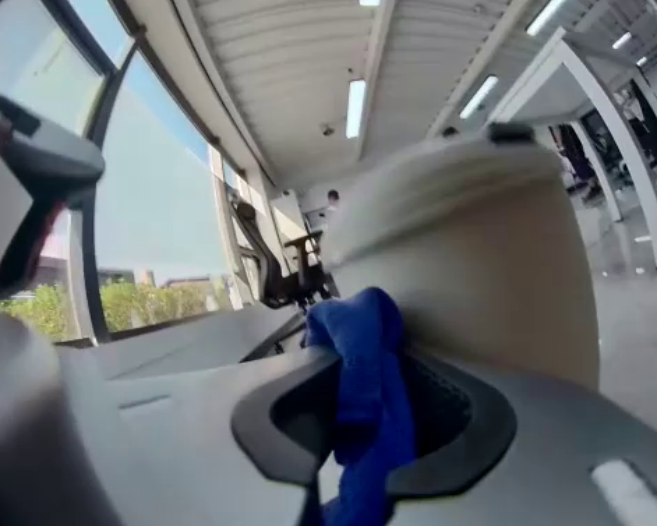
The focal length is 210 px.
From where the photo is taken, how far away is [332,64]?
1.994 m

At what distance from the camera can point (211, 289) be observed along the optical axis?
1.752m

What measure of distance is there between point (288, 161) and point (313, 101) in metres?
1.506

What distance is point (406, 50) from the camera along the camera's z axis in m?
1.836

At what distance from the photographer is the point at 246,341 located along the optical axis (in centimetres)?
131.8

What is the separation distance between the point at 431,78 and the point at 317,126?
81.71 inches

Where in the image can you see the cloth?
(371, 405)

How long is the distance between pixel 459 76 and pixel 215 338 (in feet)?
15.068

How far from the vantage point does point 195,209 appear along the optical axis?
184.7cm

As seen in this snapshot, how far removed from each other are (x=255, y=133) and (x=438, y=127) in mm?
3743

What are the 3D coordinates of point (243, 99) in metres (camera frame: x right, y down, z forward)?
(-1.187, -2.003, 2.236)

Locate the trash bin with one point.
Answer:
(486, 265)

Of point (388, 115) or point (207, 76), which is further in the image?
point (388, 115)

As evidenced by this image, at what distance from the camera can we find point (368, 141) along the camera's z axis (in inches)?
155.19

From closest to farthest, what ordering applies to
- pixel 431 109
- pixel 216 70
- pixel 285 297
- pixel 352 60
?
pixel 285 297, pixel 216 70, pixel 352 60, pixel 431 109

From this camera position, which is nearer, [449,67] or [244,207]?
[244,207]

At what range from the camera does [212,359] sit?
0.944 metres

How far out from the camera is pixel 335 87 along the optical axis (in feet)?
7.796

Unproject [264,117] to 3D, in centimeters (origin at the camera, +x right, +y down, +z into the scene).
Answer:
(-101.4, -203.2, 266.5)
